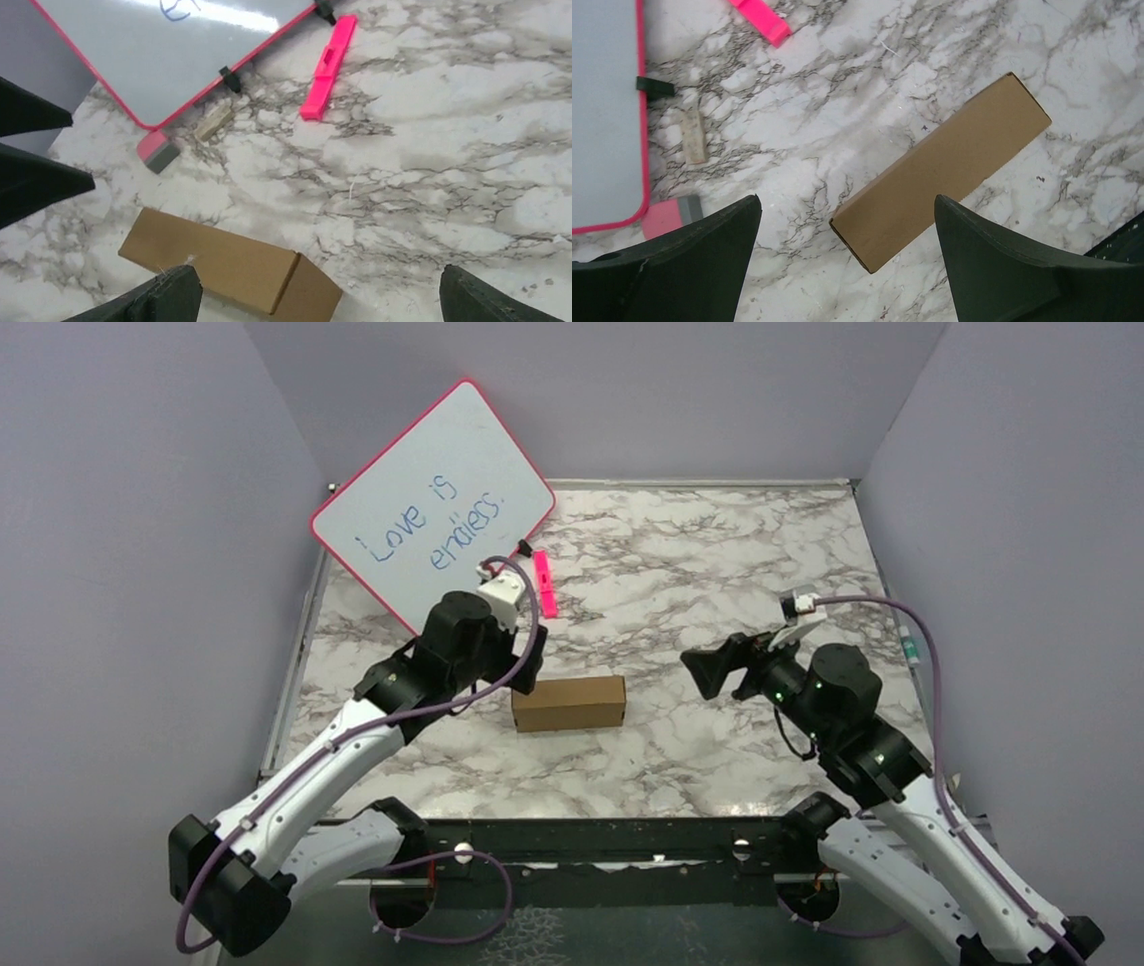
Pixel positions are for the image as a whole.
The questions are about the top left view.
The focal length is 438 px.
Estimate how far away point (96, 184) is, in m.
0.602
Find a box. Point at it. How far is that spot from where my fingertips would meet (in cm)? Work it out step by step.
Where the fingertips would meet: pixel (318, 274), depth ≈ 14.9 cm
Box: pixel (227, 267), depth ≈ 34.2 cm
Ahead = object depth − fingertip depth = 34.2 − 14.9 = 19.3 cm
Right of the fingertips ≈ -7.8 cm
Down from the fingertips ≈ 1.9 cm
Straight-line distance = √(ahead² + right² + down²) = √(19.3² + (-7.8)² + 1.9²) = 20.9 cm
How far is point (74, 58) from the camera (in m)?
0.731
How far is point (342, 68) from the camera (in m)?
0.523
